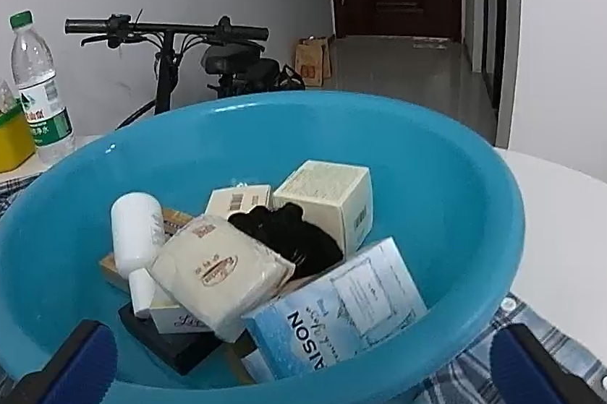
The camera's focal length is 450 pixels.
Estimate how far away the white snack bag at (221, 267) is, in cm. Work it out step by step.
True size ≈ 5.3 cm
Opposite edges: (186, 309), (248, 236)
Size in the image = √((248 - 186)² + (309 - 236)²) = 96 px
Distance = focal length × true size / size in the image = 450 × 5.3 / 96 = 24.8 cm
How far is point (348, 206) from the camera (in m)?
0.312
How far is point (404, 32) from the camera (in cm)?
388.0
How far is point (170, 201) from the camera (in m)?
0.393
